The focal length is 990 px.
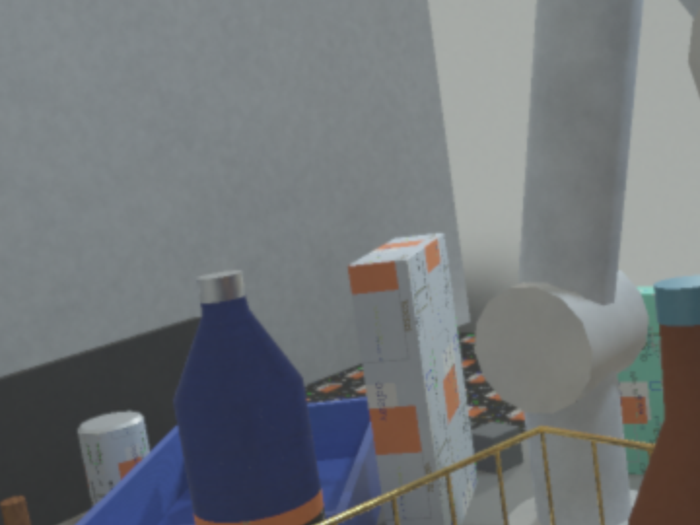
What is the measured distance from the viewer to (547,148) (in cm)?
77.1

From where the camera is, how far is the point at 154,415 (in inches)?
57.82

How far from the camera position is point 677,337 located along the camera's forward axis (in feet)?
1.418

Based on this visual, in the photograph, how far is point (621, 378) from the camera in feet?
3.318

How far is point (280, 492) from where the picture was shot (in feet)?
2.087

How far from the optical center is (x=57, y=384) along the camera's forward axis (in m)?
1.342

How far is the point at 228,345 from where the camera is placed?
0.638 metres

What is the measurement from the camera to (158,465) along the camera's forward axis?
111.5 cm
